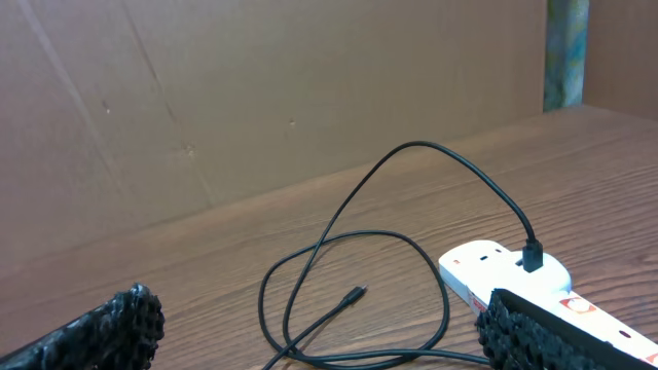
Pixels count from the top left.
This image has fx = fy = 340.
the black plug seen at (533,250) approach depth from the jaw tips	6 inches
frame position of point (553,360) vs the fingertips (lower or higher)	lower
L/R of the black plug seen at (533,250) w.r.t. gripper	right
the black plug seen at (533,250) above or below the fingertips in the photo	above
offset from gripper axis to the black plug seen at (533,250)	right 6 inches and down 3 inches
